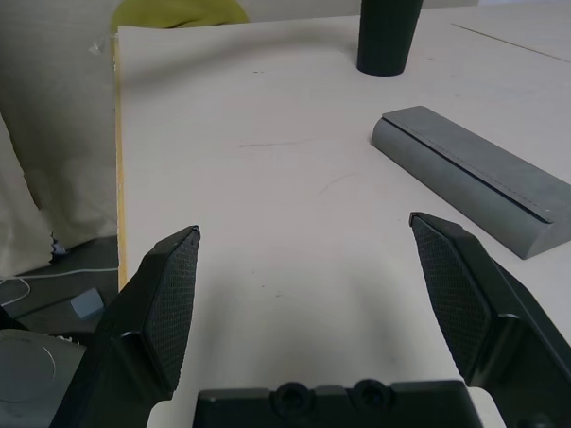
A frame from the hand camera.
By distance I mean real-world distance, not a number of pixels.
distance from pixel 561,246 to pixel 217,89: 34.3 centimetres.
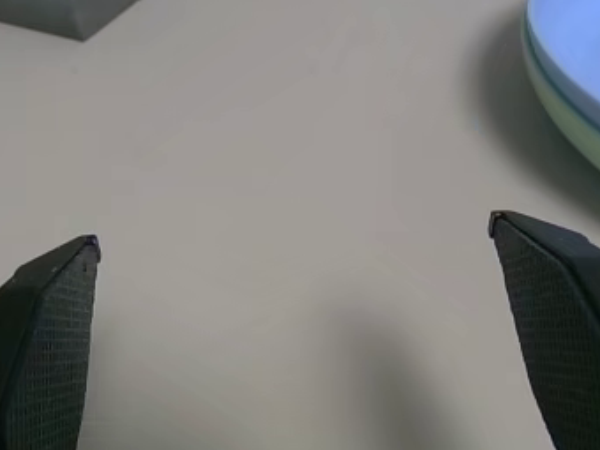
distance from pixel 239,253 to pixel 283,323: 2.7 centimetres.
